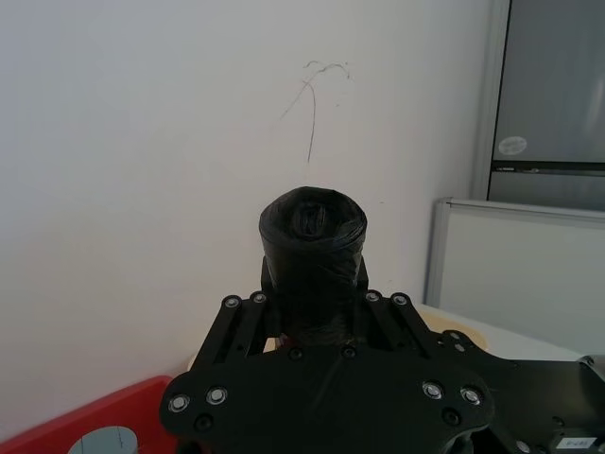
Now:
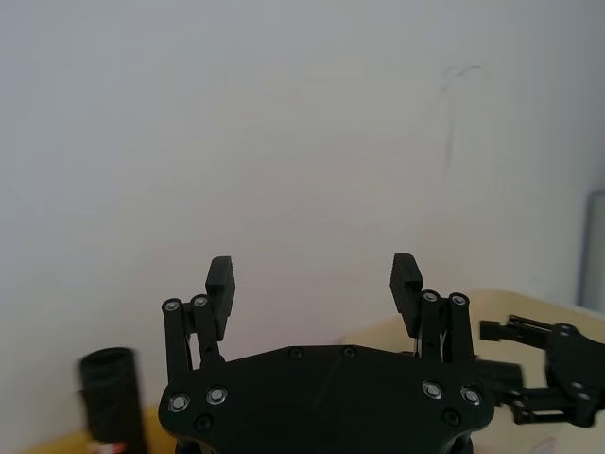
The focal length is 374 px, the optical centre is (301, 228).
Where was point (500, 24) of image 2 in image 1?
[362, 28]
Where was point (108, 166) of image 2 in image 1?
out of view
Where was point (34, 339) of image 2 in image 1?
out of view
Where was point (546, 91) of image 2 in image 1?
[401, 102]
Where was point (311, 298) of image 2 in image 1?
[146, 313]
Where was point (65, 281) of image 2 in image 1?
out of view
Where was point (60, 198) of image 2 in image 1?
out of view
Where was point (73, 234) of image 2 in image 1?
out of view
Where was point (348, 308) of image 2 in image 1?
[195, 322]
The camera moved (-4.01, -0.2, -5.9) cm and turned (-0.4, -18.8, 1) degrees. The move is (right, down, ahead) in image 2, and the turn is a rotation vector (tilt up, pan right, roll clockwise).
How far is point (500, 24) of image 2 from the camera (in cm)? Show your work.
In image 1: (362, 28)
Lens distortion: small
With the camera's turn undone = (362, 28) rotated by (0.4, 18.8, -1) degrees = (497, -1)
Parallax in y = -1 - 24 = -25 px
Pixels from centre = -1 - 228 = -229 px
Depth = (focal length * move down - pixels from centre * move ahead) / parallax = (374 * (-0.2) - (-229) * (-5.9)) / (-25) = (-74.8 - 1351.1) / (-25) = -1425.9 / (-25) = 57.0 cm
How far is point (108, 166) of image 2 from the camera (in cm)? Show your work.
In image 1: out of view, so can't triangulate
Depth by eye: about 33.8 cm
